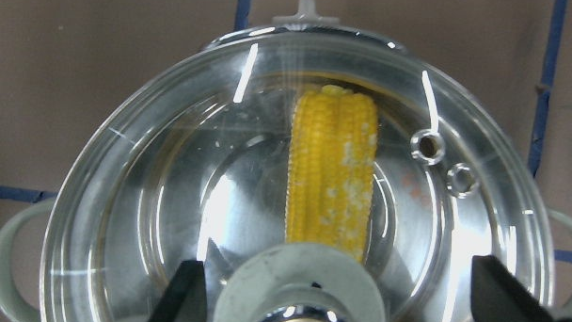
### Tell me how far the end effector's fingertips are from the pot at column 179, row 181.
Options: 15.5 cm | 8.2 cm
15.5 cm

